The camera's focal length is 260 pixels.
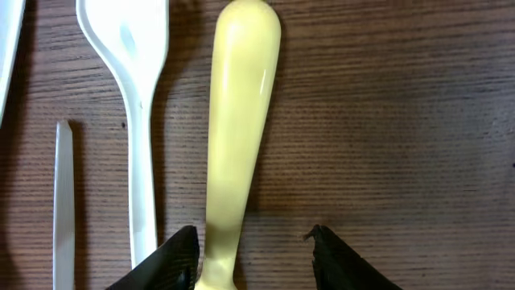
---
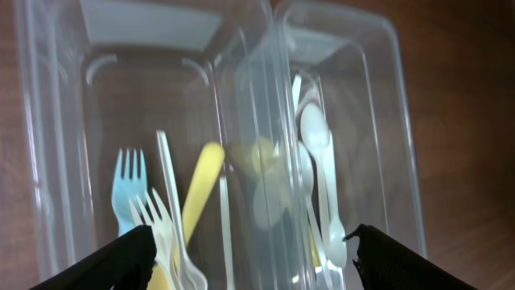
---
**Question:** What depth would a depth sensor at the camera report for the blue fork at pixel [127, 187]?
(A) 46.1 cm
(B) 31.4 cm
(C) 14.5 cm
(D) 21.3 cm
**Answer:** (D)

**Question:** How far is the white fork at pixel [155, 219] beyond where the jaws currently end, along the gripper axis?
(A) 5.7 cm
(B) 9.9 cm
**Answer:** (B)

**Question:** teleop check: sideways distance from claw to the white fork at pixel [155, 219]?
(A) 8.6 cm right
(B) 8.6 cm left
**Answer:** (B)

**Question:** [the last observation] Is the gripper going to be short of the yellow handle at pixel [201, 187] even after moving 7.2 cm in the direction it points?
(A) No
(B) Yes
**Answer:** (B)

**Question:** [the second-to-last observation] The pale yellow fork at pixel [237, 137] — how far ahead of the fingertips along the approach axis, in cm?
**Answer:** 1.5 cm

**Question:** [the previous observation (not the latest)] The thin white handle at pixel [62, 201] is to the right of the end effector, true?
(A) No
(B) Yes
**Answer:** (A)

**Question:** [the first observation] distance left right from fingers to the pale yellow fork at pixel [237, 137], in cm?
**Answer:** 0.6 cm left

